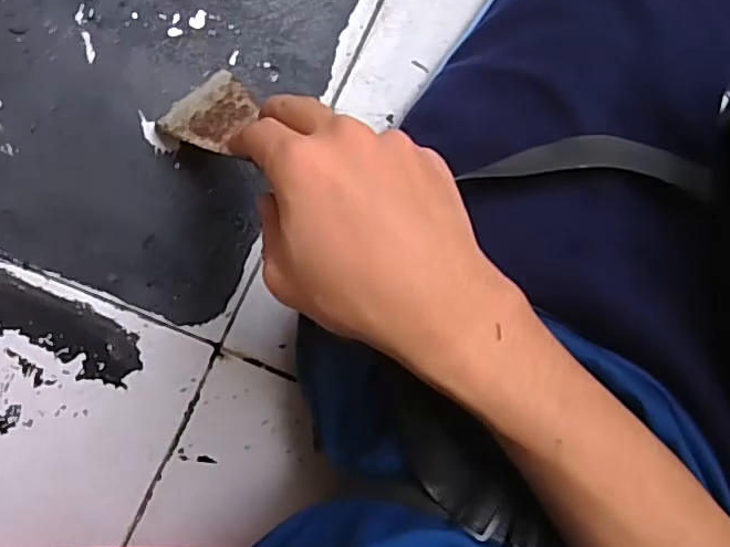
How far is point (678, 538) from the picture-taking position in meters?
0.26

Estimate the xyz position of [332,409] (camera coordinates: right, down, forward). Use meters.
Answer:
(-0.018, 0.075, 0.370)

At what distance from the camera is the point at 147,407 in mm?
447

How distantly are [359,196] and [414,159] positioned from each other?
0.03 metres

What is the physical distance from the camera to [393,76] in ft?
1.53

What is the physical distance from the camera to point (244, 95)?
0.39 metres

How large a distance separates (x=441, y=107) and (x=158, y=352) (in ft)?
0.82

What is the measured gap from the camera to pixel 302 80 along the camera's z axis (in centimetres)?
44.7

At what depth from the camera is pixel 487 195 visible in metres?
0.36

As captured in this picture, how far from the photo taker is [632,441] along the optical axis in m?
0.27

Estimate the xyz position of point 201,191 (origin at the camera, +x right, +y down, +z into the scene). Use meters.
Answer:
(-0.105, -0.055, 0.436)

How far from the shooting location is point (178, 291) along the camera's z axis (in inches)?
17.38

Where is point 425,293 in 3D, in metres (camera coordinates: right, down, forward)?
(0.022, 0.007, 0.251)

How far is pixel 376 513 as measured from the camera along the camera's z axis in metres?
0.29
